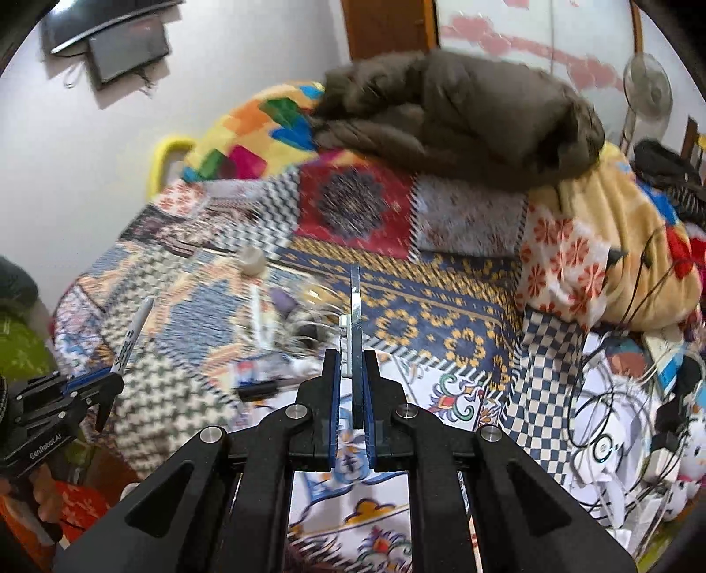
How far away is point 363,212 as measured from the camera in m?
0.407

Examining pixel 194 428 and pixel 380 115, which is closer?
pixel 194 428

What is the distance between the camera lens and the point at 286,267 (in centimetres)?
34.4

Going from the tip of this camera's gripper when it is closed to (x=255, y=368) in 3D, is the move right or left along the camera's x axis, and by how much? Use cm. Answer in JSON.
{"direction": "left", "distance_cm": 9.2}

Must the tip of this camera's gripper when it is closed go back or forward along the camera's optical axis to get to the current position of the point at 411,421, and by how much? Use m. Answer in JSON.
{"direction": "back", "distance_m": 0.061}

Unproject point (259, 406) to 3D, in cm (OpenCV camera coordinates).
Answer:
(-8.2, 11.1, 23.7)

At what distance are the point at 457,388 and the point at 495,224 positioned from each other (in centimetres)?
22.2

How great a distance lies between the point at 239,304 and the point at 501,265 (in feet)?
1.120

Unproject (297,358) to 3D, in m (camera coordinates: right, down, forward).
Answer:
(-0.047, 0.066, 0.261)

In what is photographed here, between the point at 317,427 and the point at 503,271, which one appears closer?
the point at 317,427

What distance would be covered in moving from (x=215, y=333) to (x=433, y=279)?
263mm

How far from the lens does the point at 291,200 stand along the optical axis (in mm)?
456

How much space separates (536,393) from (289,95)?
37.56 inches

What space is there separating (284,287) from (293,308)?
3.7 centimetres

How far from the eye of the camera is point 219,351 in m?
0.281

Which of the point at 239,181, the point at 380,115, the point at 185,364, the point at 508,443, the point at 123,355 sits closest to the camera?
the point at 508,443

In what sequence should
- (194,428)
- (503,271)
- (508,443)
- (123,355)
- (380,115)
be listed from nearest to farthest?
(508,443)
(123,355)
(194,428)
(503,271)
(380,115)

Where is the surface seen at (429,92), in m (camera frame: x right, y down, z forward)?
(0.101, -0.238, 0.250)

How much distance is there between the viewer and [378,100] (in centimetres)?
33.0

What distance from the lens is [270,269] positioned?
0.348 metres

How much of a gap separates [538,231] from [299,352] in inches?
12.72

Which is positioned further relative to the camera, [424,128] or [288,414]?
[424,128]

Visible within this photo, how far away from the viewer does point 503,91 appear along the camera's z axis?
0.171m

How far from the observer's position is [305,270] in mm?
335

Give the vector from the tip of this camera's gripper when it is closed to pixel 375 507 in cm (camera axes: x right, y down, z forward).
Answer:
(2.4, 13.7, 3.8)

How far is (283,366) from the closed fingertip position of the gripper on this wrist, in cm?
14.6

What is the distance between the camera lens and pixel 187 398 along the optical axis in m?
0.249
